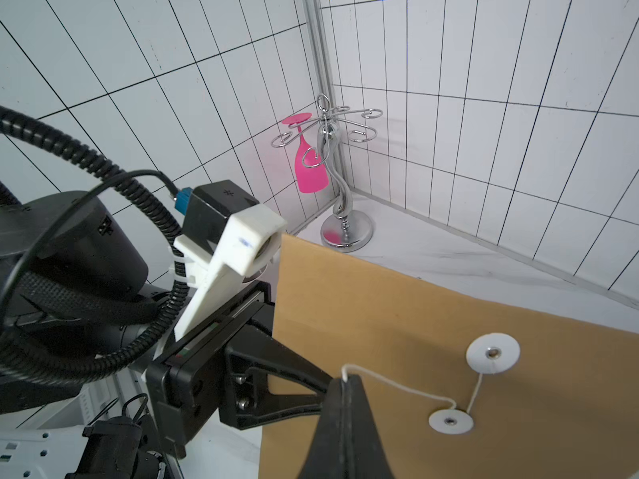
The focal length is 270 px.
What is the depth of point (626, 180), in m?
0.421
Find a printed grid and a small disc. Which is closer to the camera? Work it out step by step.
Printed grid: pixel (433, 173), depth ≈ 67.2 cm
Small disc: pixel (449, 421), depth ≈ 15.9 cm
Depths: 15.9 < 67.2
Closer to the camera: small disc
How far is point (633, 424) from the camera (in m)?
0.132
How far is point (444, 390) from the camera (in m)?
0.149
